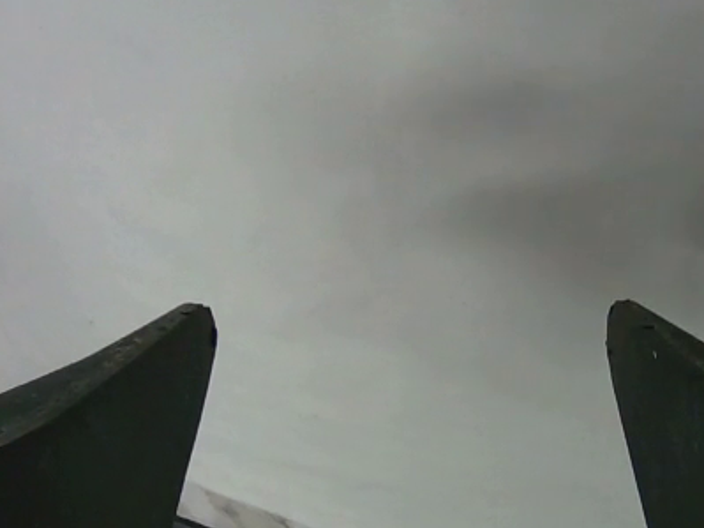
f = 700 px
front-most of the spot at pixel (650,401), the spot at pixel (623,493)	the spot at pixel (650,401)
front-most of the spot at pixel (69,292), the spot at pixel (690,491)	the spot at pixel (690,491)
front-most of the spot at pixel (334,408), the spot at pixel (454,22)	the spot at pixel (454,22)
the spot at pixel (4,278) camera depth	377mm
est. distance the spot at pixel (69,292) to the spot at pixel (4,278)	55mm
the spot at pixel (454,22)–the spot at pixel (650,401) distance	102mm
